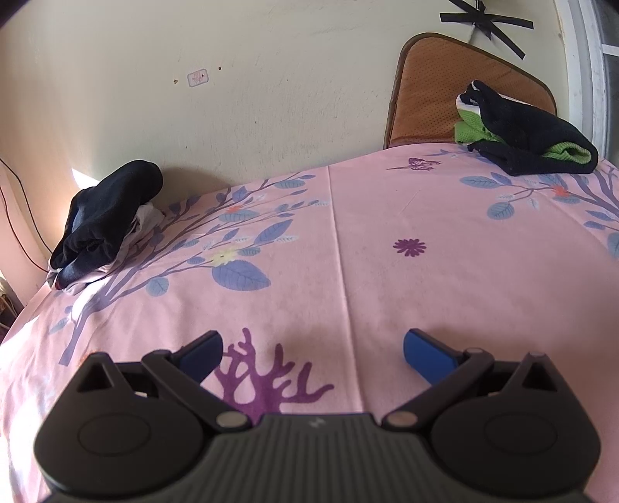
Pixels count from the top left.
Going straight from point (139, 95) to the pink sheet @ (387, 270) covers forty-seven centimetres.
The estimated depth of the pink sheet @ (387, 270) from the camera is twenty centimetres.
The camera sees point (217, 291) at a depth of twenty-two centimetres.
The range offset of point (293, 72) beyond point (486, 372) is twenty-eight centimetres.
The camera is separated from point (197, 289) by twenty-three centimetres.
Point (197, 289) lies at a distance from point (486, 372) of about twenty-two centimetres.
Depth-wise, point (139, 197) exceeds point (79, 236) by seven centimetres.
